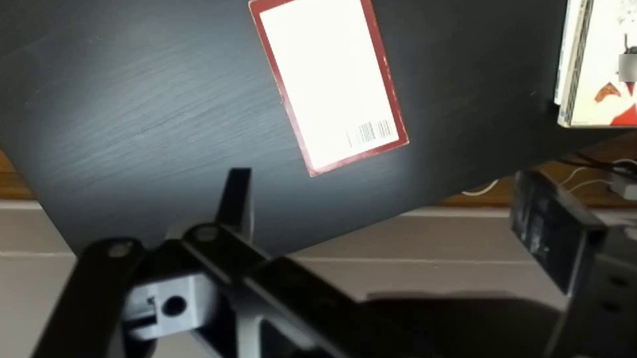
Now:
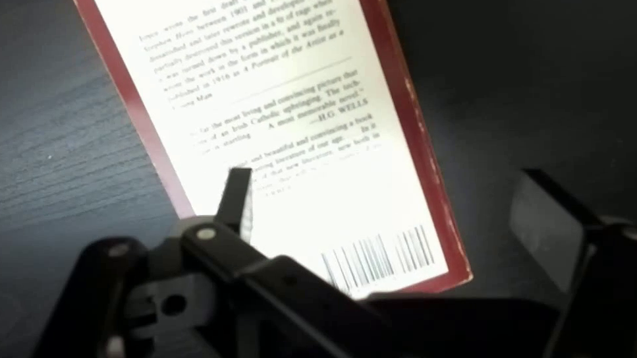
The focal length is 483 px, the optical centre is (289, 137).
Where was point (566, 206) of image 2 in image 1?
on the gripper
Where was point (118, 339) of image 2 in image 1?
on the gripper
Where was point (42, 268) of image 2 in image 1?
[184, 188]
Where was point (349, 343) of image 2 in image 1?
on the gripper
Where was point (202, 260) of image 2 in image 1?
on the gripper
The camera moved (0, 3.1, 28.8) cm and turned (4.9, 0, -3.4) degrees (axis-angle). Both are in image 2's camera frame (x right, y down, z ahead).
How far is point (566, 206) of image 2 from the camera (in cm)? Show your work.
Match in image 1: it moves with the camera, so can't triangulate
Depth by eye ≈ 13.1 cm
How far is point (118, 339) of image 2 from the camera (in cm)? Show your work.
Match in image 1: it moves with the camera, so can't triangulate
Depth by eye ≈ 8.3 cm
